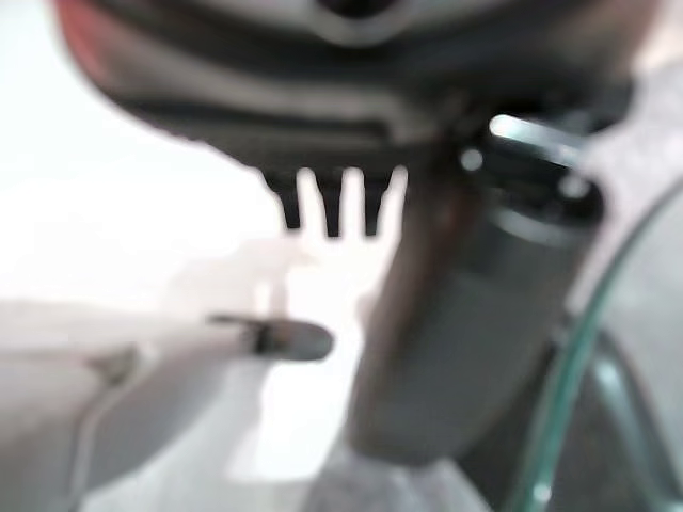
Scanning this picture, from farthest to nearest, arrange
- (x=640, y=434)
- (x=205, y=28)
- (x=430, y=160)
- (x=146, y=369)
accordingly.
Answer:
1. (x=146, y=369)
2. (x=640, y=434)
3. (x=430, y=160)
4. (x=205, y=28)

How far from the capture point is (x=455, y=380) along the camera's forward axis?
6.6 cm

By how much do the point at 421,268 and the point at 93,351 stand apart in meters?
0.19

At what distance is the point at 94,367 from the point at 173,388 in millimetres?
50

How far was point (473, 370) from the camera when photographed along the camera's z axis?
0.207 ft

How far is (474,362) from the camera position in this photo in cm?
6.2

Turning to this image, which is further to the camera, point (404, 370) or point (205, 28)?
point (404, 370)

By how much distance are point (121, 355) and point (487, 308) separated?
0.20 m

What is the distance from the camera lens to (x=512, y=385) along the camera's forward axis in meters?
0.07

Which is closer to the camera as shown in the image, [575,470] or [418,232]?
[418,232]

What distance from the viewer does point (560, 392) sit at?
13.6cm

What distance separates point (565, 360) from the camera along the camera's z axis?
0.459 feet

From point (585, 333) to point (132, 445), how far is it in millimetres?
220

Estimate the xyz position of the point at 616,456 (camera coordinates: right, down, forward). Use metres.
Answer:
(0.104, 0.075, 0.128)

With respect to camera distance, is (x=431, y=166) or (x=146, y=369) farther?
(x=146, y=369)

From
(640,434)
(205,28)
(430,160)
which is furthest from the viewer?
(640,434)

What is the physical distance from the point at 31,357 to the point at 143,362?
0.05 m

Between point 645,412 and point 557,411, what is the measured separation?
34 mm

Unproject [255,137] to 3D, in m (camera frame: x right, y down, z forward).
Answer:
(-0.017, -0.022, 0.054)

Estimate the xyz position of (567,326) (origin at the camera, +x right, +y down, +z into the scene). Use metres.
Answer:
(0.106, 0.029, 0.163)

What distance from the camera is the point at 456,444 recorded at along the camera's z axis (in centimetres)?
7.9

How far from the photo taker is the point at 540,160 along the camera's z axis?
0.05 m

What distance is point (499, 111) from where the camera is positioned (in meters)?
0.05
